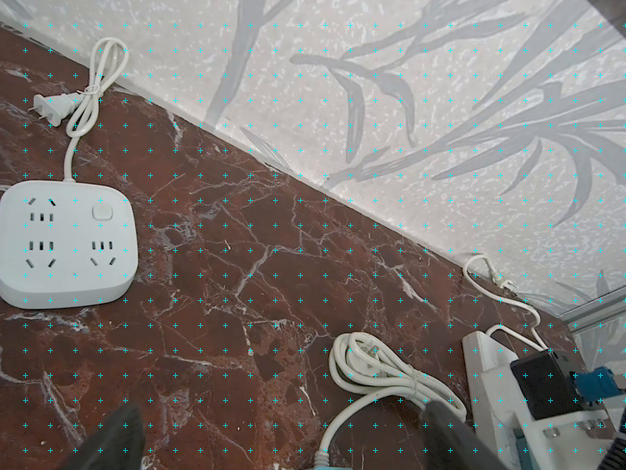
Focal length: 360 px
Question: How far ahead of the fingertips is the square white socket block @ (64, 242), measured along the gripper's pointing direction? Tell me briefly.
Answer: Approximately 7.4 inches.

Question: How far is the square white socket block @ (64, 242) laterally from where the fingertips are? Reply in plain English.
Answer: Roughly 6.6 inches to the left for the square white socket block @ (64, 242).

